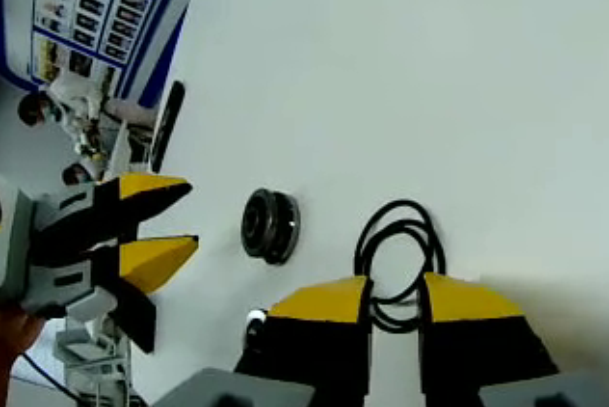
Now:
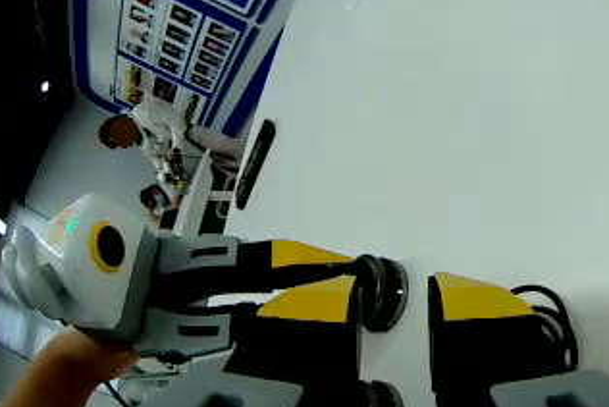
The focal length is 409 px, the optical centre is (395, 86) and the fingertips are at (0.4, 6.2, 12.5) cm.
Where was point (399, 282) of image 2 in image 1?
[291, 214]
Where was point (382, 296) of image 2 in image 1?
[275, 227]
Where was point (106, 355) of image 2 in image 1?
[8, 323]
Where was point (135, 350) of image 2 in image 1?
[24, 309]
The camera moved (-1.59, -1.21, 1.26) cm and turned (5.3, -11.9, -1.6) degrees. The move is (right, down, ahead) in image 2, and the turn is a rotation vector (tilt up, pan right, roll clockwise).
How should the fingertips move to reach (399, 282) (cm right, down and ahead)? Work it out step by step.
Same point in image 1: (291, 214)
Lens distortion: too large to triangulate
Depth ~ 20.0 cm
Right of the camera ~ 0.2 cm
Down from the camera ~ 10.4 cm
From the fingertips = (right, down, depth) - fingertips = (0.2, 10.4, 20.0) - (0.4, 6.2, 12.5) = (-0.2, 4.2, 7.5) cm
Would closing now pinch that exact spot? no
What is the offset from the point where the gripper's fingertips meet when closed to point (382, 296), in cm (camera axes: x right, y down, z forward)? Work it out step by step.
Same point in image 1: (275, 227)
Lens distortion: too large to triangulate
Depth ~ 19.2 cm
Right of the camera ~ -0.7 cm
Down from the camera ~ 10.8 cm
From the fingertips = (right, down, depth) - fingertips = (-0.7, 10.8, 19.2) - (0.4, 6.2, 12.5) = (-1.1, 4.6, 6.7) cm
Would closing now pinch that exact spot? no
